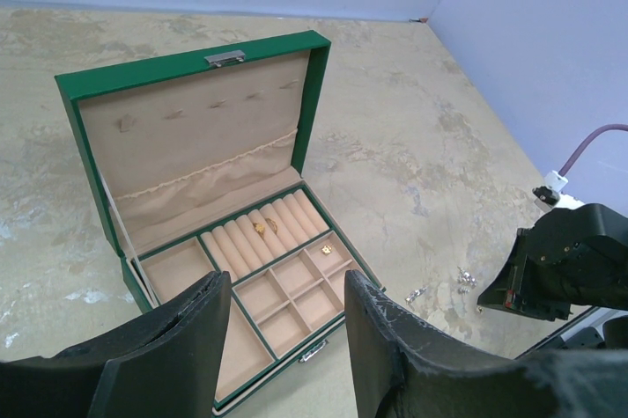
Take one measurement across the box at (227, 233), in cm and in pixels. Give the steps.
Actual span ≈ 28.7 cm
Edge pixels: (191, 52), (258, 388)
Apparent span = sqrt((258 - 191)^2 + (388 - 52)^2) = 343 px
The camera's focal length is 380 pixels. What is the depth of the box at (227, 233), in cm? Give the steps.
Distance from the camera = focal length * actual span / apparent span = 380 * 28.7 / 343 = 31.8 cm
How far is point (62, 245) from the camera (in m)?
0.394
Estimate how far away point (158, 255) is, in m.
0.370
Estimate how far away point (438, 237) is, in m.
0.583
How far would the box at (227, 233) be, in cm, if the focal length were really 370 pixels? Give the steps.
Distance from the camera = focal length * actual span / apparent span = 370 * 28.7 / 343 = 31.0 cm
